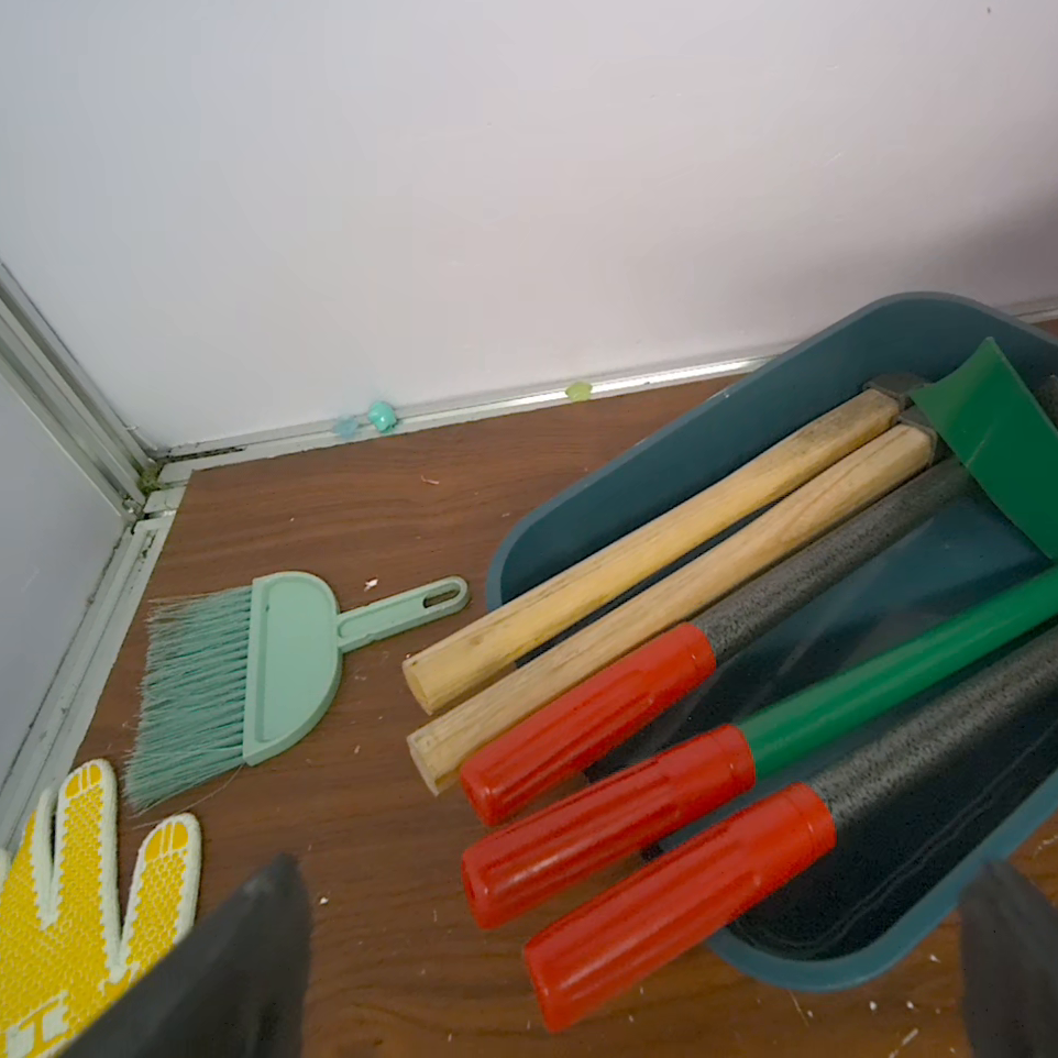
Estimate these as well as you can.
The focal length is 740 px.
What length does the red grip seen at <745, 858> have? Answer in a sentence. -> It comes to about 4.3 inches.
